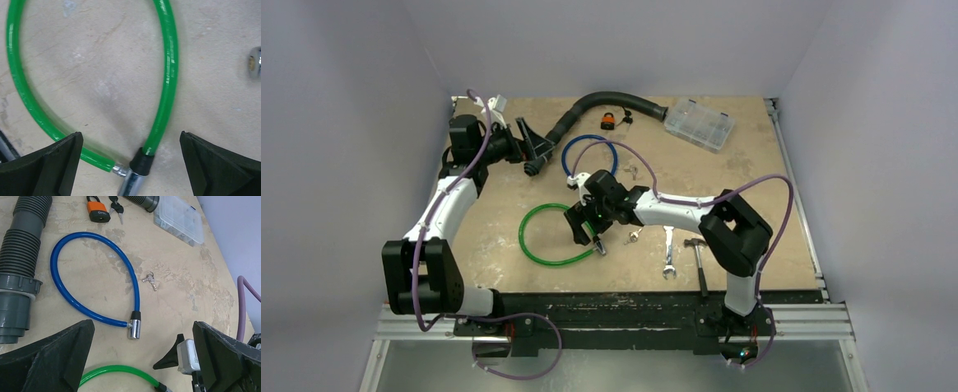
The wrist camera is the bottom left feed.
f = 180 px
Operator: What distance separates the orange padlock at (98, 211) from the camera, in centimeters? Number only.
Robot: 39.6
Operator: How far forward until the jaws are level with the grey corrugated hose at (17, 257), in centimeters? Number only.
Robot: 13.0
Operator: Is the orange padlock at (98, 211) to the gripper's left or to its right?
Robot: left
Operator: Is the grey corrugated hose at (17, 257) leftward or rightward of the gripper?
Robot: left
